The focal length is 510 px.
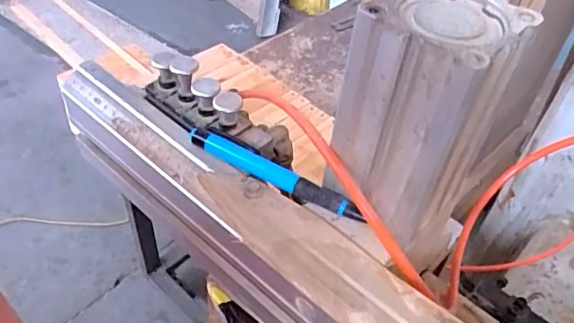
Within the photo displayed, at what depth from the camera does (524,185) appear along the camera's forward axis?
0.81 m

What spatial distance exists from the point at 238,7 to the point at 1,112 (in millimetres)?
1340

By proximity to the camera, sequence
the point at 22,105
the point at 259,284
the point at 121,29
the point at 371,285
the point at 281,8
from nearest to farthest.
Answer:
the point at 371,285 < the point at 259,284 < the point at 22,105 < the point at 121,29 < the point at 281,8

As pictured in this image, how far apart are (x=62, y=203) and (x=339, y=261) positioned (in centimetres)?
153.9

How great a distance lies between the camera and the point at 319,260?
0.28 m

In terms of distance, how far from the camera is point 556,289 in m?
0.70

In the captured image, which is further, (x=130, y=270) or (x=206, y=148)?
(x=130, y=270)

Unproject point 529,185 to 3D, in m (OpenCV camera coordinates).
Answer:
(0.377, 0.037, 0.808)

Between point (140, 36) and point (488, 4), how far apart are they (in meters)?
2.19

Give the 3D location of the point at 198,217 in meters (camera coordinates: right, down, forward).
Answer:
(-0.056, 0.035, 0.324)

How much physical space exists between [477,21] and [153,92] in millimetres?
218

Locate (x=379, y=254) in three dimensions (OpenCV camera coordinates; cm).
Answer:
(5.1, 5.2, 28.5)

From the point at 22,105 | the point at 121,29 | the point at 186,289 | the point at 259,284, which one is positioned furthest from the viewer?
the point at 121,29

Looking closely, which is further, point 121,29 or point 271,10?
point 271,10

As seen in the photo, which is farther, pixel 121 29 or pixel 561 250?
pixel 121 29

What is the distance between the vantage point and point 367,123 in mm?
270

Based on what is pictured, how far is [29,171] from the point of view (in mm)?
1628

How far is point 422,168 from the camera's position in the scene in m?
0.26

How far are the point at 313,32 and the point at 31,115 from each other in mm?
1010

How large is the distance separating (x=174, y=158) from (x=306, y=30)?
121.3 centimetres

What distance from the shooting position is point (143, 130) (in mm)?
344

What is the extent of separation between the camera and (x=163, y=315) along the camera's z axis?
56.29 inches

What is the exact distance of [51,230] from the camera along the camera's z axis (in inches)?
62.46
